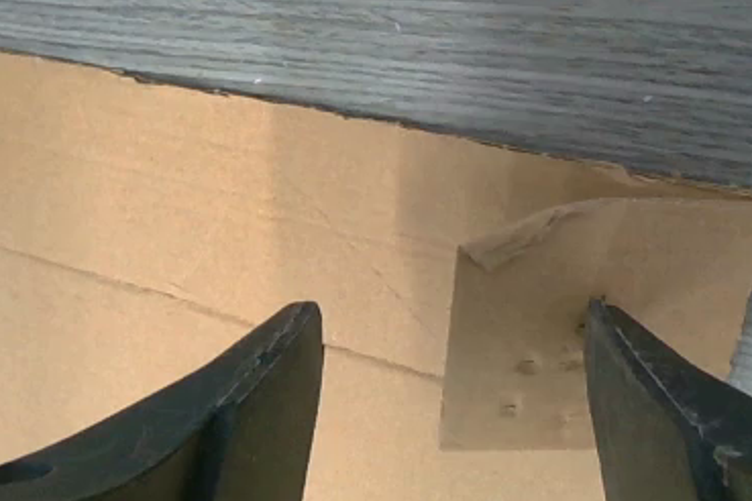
**Question:** Please report the distance between the lens and the box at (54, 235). In cm, please. A rough figure will do.
**Answer:** 23 cm

**Question:** The box is on the left or the right of the end effector?
**Answer:** left

